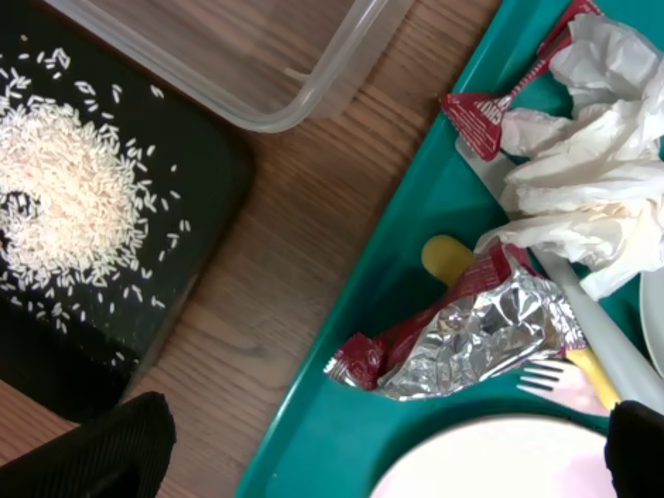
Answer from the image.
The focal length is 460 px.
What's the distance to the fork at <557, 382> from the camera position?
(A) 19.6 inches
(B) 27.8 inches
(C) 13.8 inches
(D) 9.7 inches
(D) 9.7 inches
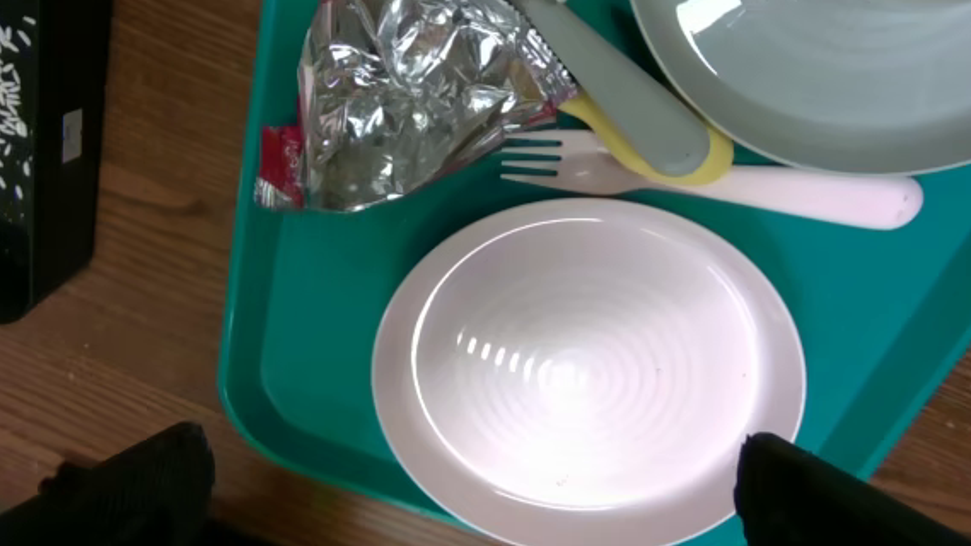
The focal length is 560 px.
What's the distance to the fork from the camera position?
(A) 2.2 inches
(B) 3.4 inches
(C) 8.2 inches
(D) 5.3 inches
(C) 8.2 inches
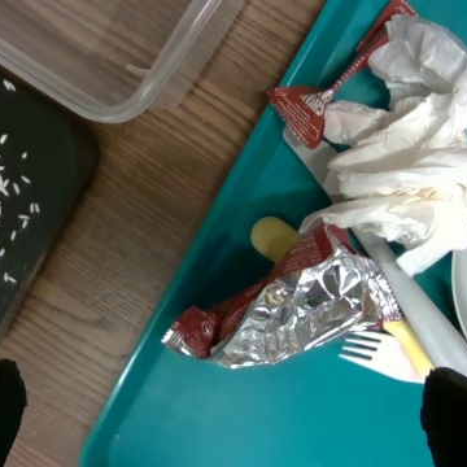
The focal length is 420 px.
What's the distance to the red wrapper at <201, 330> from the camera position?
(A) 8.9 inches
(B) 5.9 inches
(A) 8.9 inches
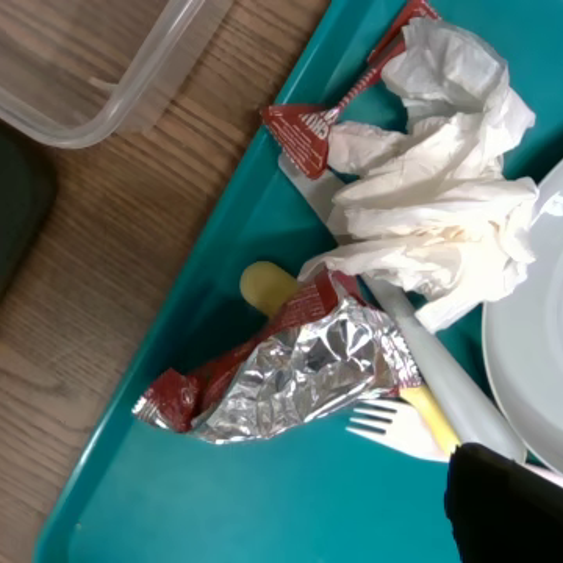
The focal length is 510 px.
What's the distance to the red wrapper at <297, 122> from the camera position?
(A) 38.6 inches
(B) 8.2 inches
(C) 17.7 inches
(B) 8.2 inches
